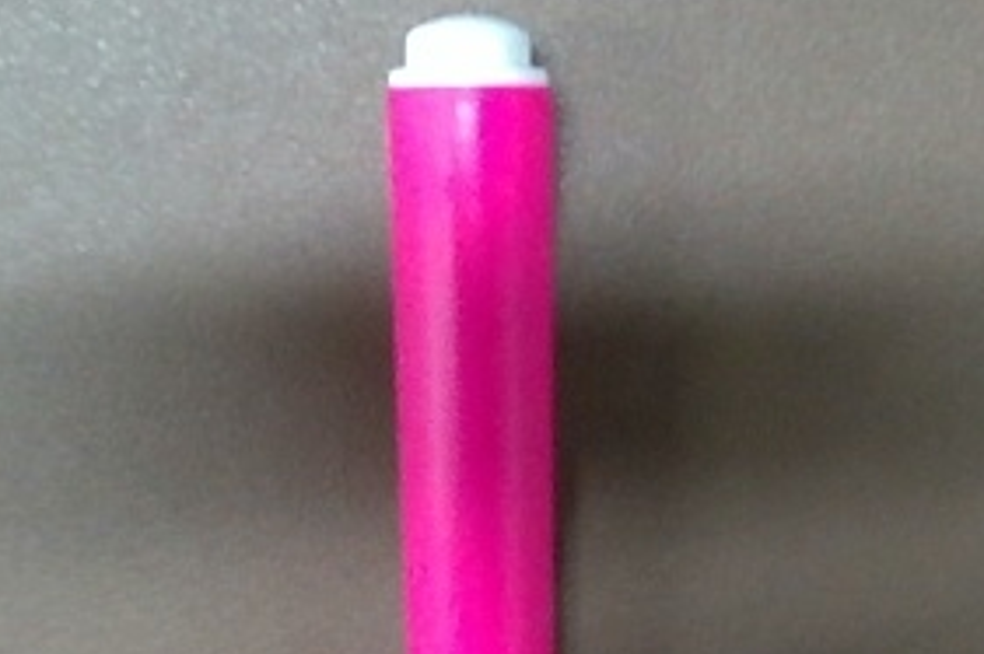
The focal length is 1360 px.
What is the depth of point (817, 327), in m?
0.145
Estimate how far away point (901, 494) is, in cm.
15.0
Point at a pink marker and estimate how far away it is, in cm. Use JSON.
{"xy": [470, 106], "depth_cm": 12.2}
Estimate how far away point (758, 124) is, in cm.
13.9
